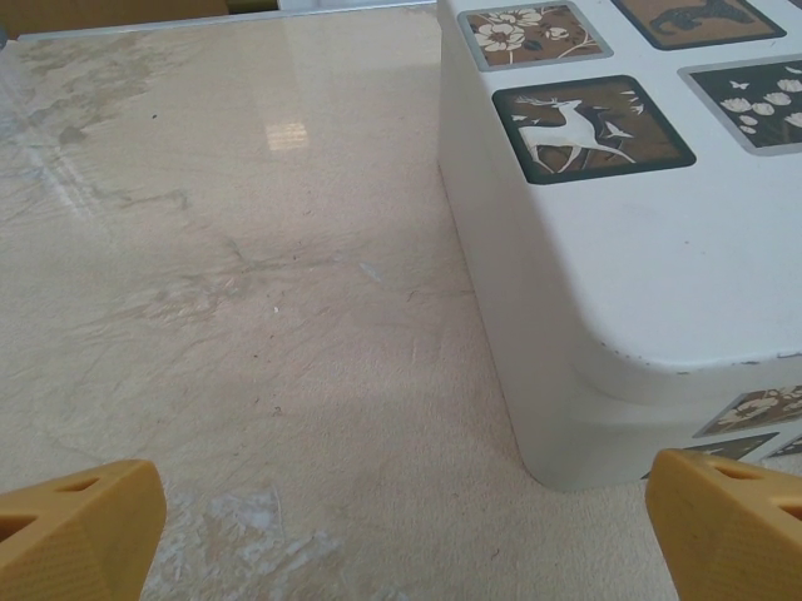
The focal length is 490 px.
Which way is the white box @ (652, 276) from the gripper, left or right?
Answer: right
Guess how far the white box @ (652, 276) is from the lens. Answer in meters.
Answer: approx. 0.092 metres
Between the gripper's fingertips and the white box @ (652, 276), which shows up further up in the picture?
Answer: the white box @ (652, 276)
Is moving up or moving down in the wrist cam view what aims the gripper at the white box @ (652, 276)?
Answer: up
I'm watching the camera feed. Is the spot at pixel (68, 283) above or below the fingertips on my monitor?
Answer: above
